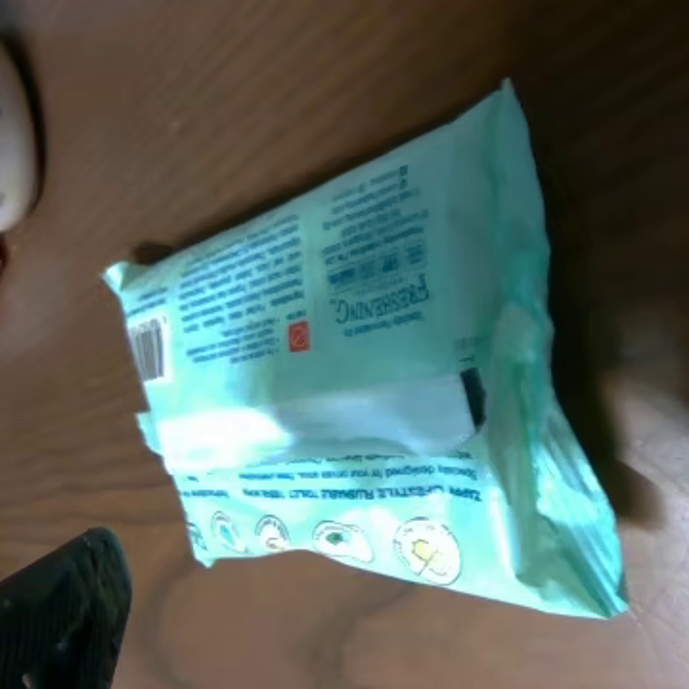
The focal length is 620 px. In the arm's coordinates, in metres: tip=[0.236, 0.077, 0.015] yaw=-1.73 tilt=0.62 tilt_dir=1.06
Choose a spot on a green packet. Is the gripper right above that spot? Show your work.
Green packet: at (355, 423)
Spot straight below the gripper: (451, 545)
Offset right in the image ≈ -0.018 m
Offset up in the image ≈ 0.017 m
Image right, in the arm's axes = (cos(yaw), sin(yaw)) = (cos(-1.73), sin(-1.73)) = (-0.159, -0.987)
Image up, in the arm's axes = (-sin(yaw), cos(yaw)) = (0.987, -0.159)
Move = offset right · image right + offset up · image up = -0.018 · (-0.159, -0.987) + 0.017 · (0.987, -0.159) = (0.020, 0.015) m
New position = tip + move = (0.236, 0.077) + (0.020, 0.015) = (0.256, 0.092) m
Length of the move = √(0.020² + 0.015²) = 0.025 m
Lined up (within 0.02 m)? 0.025 ≥ 0.02, so no
